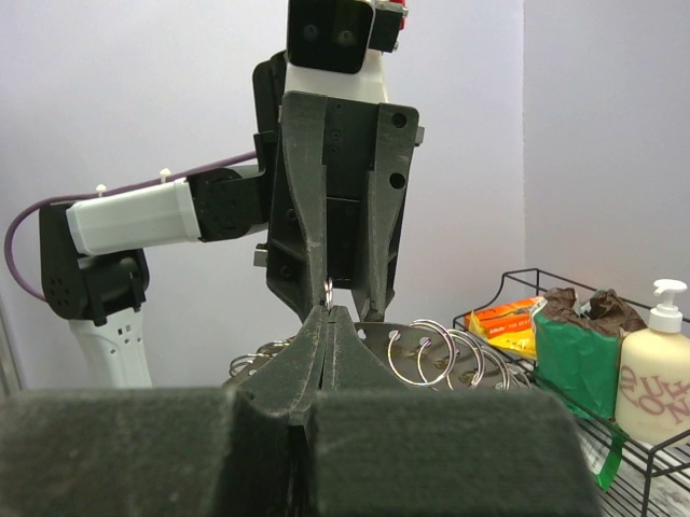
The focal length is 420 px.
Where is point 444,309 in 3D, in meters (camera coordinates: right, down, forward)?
(0.215, 0.109, 0.941)

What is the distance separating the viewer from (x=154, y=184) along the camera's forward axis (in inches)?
15.45

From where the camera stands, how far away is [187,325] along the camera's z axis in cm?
81.3

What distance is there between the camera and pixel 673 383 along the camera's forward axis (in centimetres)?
46.1

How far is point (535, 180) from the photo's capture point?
0.897 metres

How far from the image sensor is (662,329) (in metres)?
0.477

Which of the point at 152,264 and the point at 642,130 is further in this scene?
the point at 152,264

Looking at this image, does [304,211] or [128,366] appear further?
[128,366]

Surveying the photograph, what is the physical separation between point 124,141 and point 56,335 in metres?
0.372

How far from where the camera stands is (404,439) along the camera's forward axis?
0.103 feet

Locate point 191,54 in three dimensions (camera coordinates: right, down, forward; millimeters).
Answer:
(-268, -354, 718)

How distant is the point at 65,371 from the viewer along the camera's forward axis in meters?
0.774

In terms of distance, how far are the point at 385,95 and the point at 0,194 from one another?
749 mm

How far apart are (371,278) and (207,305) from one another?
702 mm

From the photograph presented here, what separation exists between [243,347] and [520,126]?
74.2cm

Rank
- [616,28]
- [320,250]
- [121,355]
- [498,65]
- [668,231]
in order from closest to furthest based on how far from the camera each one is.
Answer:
[320,250] < [121,355] < [668,231] < [616,28] < [498,65]

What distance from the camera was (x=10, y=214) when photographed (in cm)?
70.0

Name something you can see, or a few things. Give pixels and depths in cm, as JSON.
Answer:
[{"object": "soap bottle", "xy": [654, 377], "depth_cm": 47.0}]
